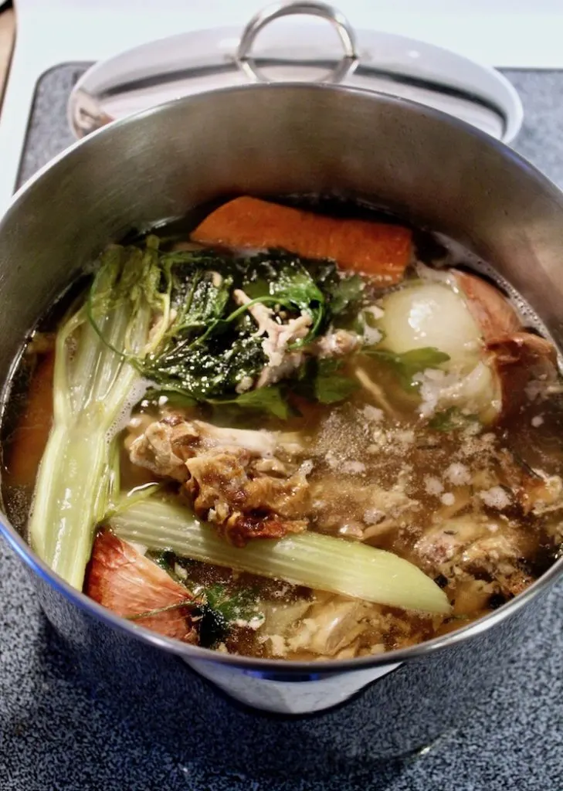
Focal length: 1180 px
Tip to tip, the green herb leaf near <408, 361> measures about 3.7 cm.
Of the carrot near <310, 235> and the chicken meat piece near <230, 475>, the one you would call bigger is the carrot.
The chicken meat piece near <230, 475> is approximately 3.9 cm in width.
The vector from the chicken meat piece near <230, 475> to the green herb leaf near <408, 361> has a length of 10.6 cm.
